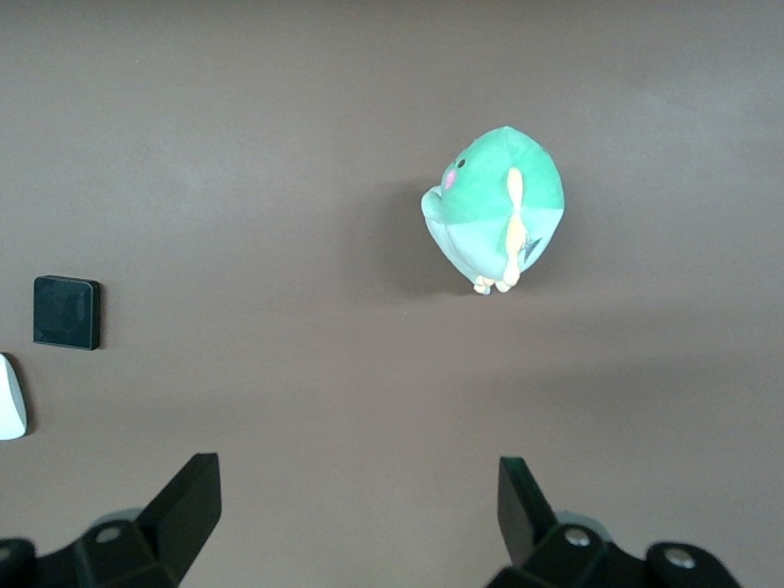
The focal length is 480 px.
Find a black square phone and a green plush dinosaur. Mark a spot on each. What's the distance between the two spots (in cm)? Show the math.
Black square phone: at (67, 310), depth ~ 56.6 cm
Green plush dinosaur: at (496, 218), depth ~ 38.0 cm
Gap across the image ~ 48.3 cm
Depth gap = 56.6 - 38.0 = 18.6 cm
Distance = sqrt(gap across the image**2 + depth gap**2) = sqrt(48.3**2 + 18.6**2) = 51.8 cm
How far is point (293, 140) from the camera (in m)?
0.54
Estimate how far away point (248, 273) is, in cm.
56.8
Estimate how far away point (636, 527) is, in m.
0.60
